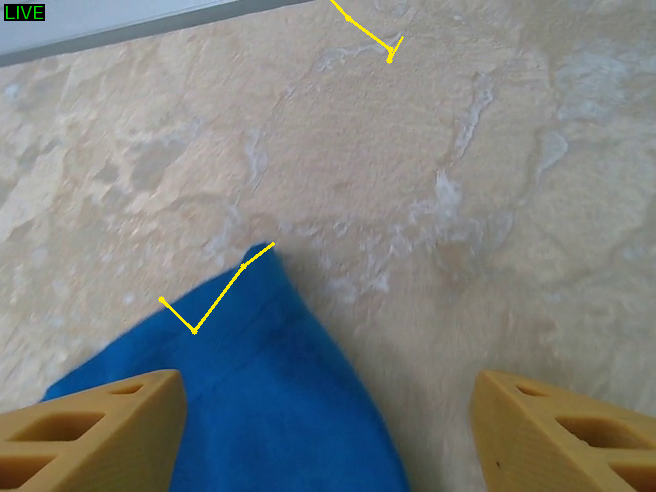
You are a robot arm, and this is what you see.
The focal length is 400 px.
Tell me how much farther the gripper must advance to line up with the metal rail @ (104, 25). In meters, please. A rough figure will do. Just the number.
0.10

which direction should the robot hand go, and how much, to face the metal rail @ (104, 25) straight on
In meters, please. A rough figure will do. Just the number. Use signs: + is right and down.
(-0.08, -0.08)

